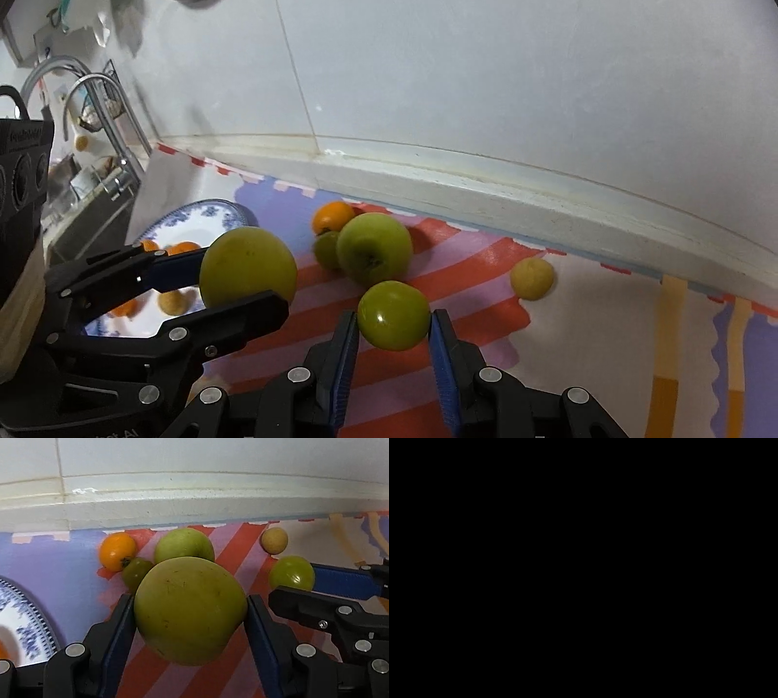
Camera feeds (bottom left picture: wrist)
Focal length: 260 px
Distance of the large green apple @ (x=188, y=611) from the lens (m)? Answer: 0.097 meters
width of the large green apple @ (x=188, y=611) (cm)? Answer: 4.4 centimeters
